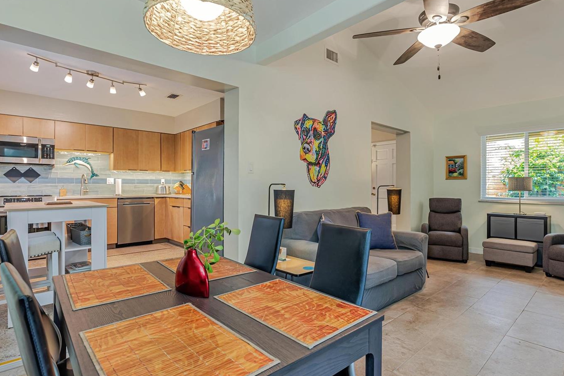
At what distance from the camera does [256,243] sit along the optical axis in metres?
2.14

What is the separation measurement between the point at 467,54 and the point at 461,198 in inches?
103

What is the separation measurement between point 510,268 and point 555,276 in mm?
566

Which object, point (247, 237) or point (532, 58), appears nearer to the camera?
point (247, 237)

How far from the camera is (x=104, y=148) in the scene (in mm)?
5651

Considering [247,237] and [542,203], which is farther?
[542,203]

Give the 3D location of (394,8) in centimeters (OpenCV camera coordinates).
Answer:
(138, -220, 380)

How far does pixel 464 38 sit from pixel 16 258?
389cm

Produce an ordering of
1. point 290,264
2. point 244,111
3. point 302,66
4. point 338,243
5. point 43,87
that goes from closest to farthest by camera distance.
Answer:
point 338,243 → point 290,264 → point 244,111 → point 302,66 → point 43,87

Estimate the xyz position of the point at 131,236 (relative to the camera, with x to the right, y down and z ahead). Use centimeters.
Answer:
(-282, 92, 576)

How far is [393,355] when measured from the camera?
2.17 metres

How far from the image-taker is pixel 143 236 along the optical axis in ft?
19.4

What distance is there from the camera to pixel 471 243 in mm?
5673

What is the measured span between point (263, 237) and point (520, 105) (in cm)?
549

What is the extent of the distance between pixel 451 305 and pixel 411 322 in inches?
27.4

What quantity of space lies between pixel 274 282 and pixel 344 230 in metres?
0.46

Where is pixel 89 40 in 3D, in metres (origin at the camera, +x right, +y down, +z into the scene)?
(-1.44, -1.10, 2.34)

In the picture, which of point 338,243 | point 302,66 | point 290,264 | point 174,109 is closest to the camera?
point 338,243

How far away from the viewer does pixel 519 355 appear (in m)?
2.17

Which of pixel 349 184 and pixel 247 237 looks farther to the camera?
pixel 349 184

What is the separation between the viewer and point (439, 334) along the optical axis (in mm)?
2486

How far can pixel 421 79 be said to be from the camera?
17.3ft

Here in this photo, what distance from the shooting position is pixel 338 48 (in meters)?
4.35
